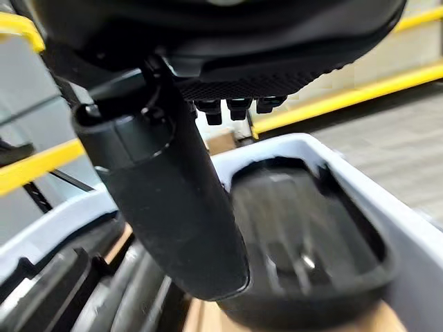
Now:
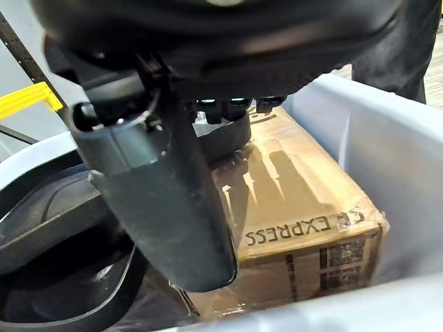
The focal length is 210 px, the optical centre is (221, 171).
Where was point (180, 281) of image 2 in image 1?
on the gripper
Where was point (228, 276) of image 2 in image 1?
on the gripper
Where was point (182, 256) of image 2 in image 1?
moved
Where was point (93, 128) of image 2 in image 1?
on the gripper
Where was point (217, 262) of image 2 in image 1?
on the gripper
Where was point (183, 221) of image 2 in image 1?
moved
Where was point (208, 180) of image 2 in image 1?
on the gripper
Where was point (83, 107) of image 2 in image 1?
on the gripper
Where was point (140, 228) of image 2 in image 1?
on the gripper
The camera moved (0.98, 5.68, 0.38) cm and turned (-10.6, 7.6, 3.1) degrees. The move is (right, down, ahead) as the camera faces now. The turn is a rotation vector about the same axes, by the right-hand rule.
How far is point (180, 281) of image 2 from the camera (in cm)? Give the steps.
Match in image 1: it moves with the camera, so can't triangulate
Depth ≈ 8.1 cm
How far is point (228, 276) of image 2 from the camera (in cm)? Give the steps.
Match in image 1: it moves with the camera, so can't triangulate
Depth ≈ 8.3 cm
